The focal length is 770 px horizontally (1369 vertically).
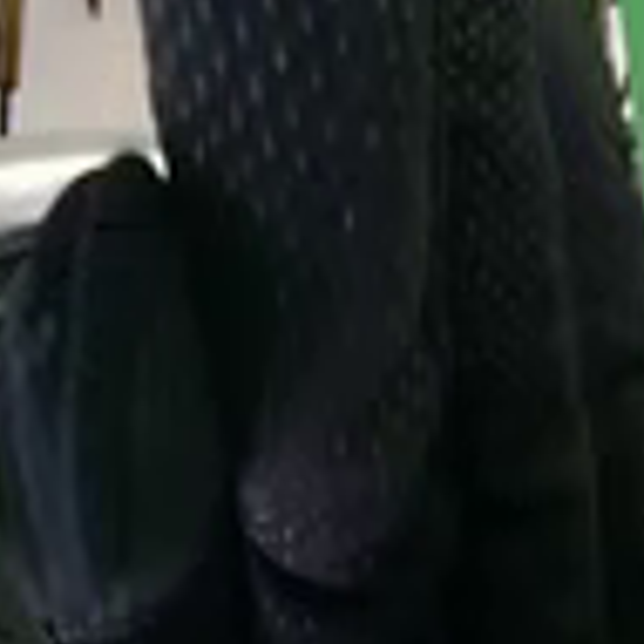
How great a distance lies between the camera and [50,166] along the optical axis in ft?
1.98

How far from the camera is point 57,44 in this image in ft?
6.59

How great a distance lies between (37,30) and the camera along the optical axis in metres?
1.98

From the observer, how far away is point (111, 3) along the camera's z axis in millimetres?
2074
